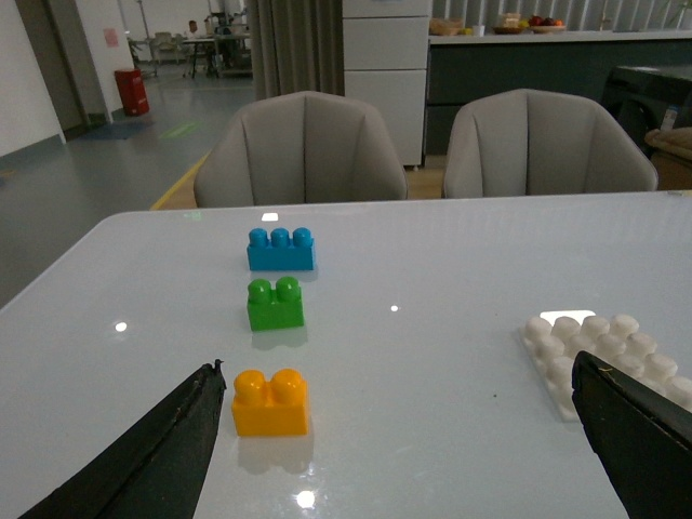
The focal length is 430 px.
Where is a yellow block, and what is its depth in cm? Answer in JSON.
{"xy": [271, 403], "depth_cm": 36.8}
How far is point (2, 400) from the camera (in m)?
0.44
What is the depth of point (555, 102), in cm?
104.9
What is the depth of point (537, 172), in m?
1.06
